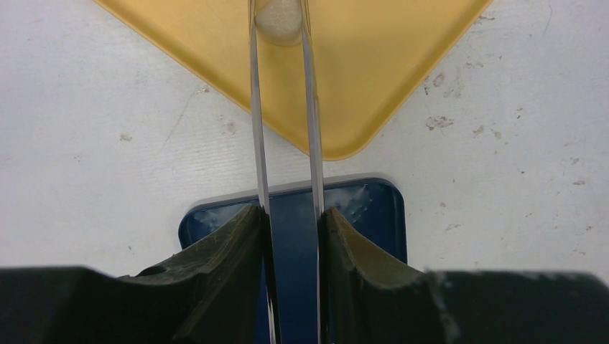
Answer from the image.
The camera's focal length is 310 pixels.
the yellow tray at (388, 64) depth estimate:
0.220 metres
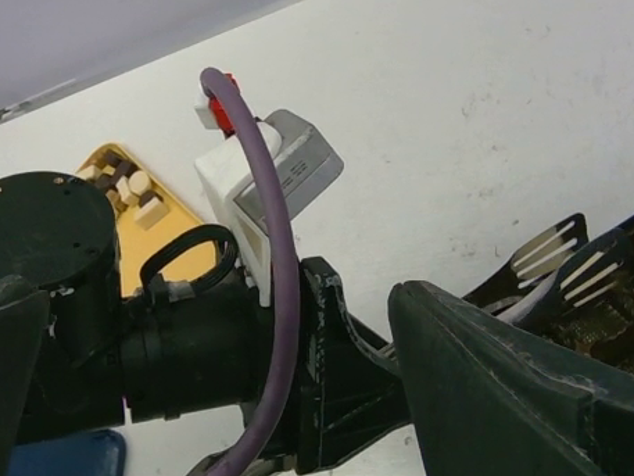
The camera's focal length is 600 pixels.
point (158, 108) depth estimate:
0.775 metres
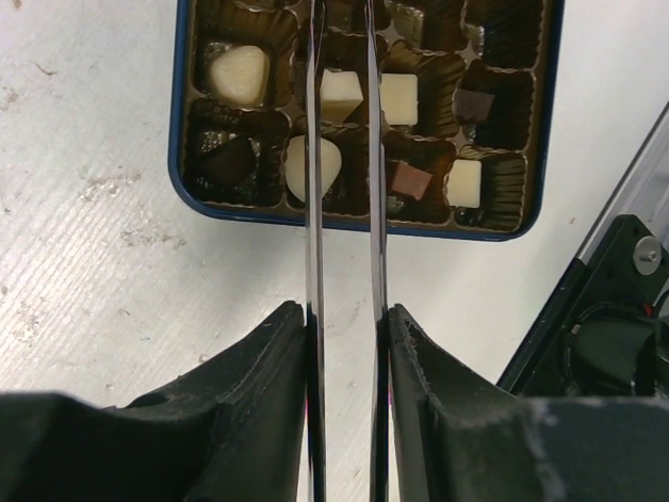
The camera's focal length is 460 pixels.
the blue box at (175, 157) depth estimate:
0.183 metres
